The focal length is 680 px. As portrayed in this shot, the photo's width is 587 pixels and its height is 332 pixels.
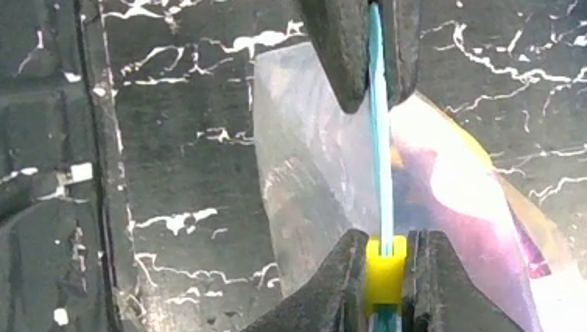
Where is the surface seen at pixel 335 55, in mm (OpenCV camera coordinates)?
(8, -21, 128)

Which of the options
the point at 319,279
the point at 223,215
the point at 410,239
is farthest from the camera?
the point at 223,215

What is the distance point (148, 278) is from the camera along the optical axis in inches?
14.78

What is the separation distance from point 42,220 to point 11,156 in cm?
3.8

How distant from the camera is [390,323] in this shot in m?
0.125

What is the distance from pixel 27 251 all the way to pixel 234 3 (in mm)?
174

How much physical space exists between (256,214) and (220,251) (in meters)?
0.027

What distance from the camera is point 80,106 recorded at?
1.301 ft

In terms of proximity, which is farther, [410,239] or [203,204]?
[203,204]

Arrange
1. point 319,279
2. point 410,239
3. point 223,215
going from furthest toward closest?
point 223,215, point 410,239, point 319,279

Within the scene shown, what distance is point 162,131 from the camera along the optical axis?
1.285 ft

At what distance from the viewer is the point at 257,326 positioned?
9.5 cm

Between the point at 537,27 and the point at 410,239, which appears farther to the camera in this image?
the point at 537,27

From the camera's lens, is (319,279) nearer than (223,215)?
Yes

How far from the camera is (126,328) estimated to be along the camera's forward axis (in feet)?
1.220

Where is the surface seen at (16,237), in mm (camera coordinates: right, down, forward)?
(-139, 37, 381)

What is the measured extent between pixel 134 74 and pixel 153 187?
0.065 meters

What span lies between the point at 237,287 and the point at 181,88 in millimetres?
115

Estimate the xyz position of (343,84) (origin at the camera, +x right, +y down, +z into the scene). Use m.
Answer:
(0.010, -0.016, 0.131)

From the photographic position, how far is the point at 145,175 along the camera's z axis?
387 mm

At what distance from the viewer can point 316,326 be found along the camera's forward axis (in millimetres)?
92

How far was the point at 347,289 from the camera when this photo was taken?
10.8cm

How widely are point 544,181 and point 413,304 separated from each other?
12.16 inches
